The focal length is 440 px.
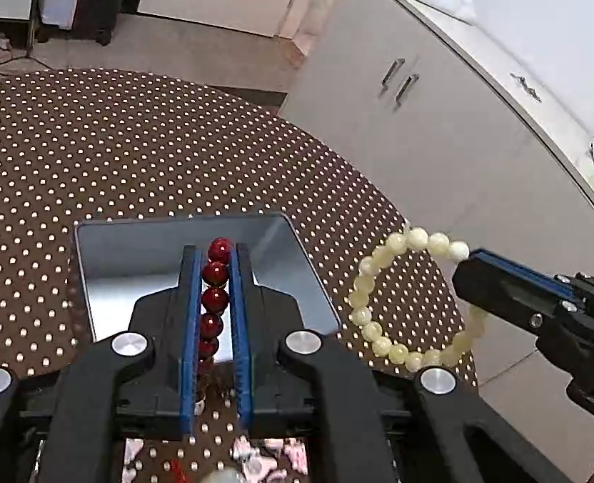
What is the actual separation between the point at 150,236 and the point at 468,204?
904 millimetres

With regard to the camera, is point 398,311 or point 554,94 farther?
point 554,94

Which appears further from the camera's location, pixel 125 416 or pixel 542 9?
pixel 542 9

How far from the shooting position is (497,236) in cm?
94.5

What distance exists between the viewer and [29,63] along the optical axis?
1320 mm

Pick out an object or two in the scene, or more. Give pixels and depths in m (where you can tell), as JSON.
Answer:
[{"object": "white cabinet", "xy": [464, 88], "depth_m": 0.955}, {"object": "silver metal tray", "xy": [113, 260]}, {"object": "dark red bead bracelet", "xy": [213, 300]}]

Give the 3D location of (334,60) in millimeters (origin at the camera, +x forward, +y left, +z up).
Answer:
(1291, -131, 558)

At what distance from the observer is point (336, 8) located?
1.241 meters

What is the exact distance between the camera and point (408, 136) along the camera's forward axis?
43.98 inches

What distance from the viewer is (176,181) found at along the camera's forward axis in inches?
14.39

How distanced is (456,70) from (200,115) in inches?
30.62

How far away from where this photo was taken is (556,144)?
2.606ft

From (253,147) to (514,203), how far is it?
2.317 ft

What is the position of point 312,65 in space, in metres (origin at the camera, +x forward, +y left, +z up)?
(1.377, -0.063, 0.578)

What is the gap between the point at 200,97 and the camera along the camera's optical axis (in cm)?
45.5

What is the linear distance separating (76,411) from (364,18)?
130.9 centimetres

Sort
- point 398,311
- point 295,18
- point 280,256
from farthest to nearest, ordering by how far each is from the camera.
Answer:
point 295,18, point 398,311, point 280,256

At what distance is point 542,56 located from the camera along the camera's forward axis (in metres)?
1.195
